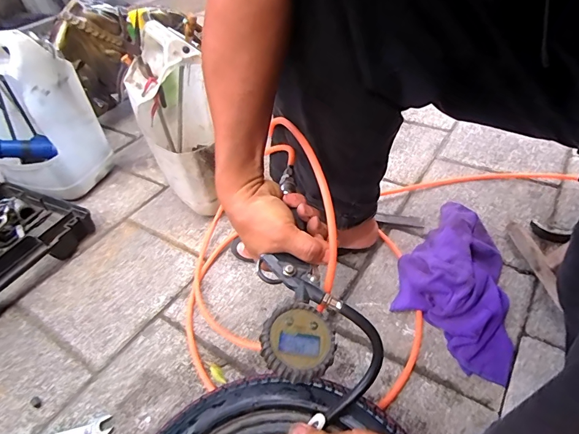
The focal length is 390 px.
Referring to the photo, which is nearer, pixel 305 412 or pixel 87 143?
pixel 305 412

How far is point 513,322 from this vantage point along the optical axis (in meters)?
0.572

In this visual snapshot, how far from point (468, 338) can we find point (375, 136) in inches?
12.17

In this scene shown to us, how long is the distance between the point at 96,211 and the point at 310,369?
69.8 centimetres

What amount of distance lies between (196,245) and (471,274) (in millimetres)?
488

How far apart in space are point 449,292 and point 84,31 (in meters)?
1.076

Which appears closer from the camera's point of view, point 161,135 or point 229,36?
point 229,36

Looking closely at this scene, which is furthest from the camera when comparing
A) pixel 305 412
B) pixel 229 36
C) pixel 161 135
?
pixel 161 135

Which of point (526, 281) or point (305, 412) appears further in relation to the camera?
point (526, 281)

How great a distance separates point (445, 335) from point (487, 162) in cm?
46.2

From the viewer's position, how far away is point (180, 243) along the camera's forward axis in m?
0.764

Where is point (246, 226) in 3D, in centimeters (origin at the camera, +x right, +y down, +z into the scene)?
(-4.6, 1.0, 41.8)

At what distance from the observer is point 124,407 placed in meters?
0.531

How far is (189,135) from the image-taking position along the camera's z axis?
2.966 feet

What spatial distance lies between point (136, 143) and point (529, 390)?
101.5 centimetres

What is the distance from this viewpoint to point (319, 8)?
376 millimetres

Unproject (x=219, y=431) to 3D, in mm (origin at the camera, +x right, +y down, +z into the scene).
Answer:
(-80, 246, 441)

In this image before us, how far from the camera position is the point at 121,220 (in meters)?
0.831

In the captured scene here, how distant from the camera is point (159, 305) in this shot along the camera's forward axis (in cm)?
65.6

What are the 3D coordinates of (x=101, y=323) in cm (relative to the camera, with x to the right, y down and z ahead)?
(-30.9, 17.6, 63.4)

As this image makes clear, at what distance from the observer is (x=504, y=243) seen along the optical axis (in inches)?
27.03

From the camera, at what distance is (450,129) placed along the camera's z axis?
0.966 m

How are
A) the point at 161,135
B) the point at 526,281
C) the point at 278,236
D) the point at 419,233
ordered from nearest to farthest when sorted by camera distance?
the point at 278,236 < the point at 526,281 < the point at 419,233 < the point at 161,135
